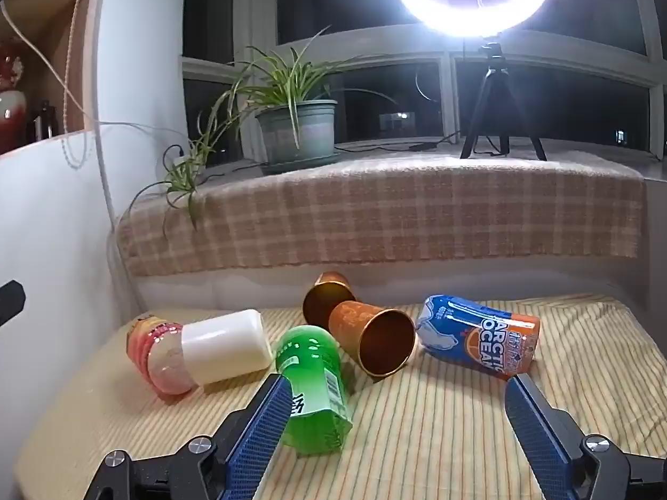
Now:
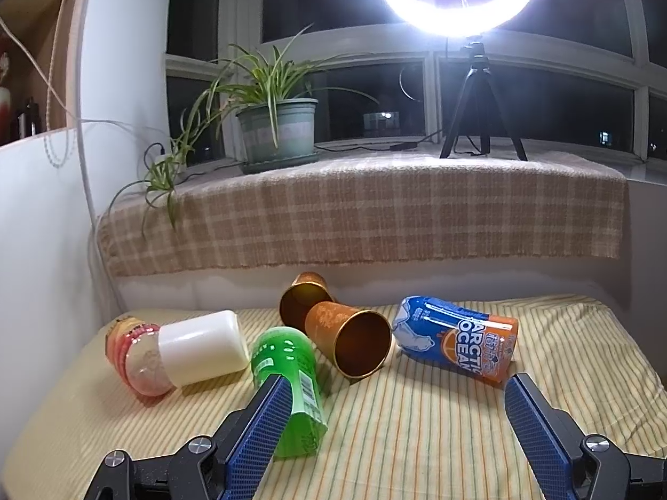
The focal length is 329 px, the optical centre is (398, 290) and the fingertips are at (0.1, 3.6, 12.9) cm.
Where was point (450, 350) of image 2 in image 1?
[473, 348]
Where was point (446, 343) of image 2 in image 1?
[470, 341]
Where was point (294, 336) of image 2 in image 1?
[319, 334]
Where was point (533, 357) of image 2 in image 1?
[554, 356]
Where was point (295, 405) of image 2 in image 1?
[308, 403]
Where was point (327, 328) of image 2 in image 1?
[351, 326]
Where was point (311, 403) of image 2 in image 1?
[337, 400]
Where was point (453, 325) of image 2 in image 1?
[477, 324]
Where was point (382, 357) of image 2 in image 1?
[405, 356]
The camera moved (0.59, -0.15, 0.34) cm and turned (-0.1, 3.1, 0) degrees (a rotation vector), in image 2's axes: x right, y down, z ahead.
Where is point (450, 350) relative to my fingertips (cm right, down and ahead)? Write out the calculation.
Match in image 1: (473, 348)
Lens distortion: small
With the camera's turn undone = (473, 348) rotated by (0.1, -3.1, 0) degrees = (454, 347)
Shift in x = 454 - 450 = 4 px, too small to triangulate
Depth ≈ 30.8 cm
Right of the camera ≈ 4.9 cm
Down from the camera ≈ 5.8 cm
Offset = (right, down, depth) - fingertips = (4.9, 5.8, 30.8) - (0.1, 3.6, 12.9) = (4.8, 2.2, 17.9) cm
Between the fingers? no
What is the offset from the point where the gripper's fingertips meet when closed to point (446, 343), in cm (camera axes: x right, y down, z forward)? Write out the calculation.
Match in image 1: (470, 341)
Lens distortion: small
With the camera's turn undone = (470, 341) rotated by (0.1, -3.1, 0) degrees = (452, 340)
Shift in x = 452 - 446 = 6 px, too small to triangulate
Depth ≈ 30.9 cm
Right of the camera ≈ 4.6 cm
Down from the camera ≈ 5.1 cm
Offset = (right, down, depth) - fingertips = (4.6, 5.1, 30.9) - (0.1, 3.6, 12.9) = (4.5, 1.5, 18.0) cm
Between the fingers? no
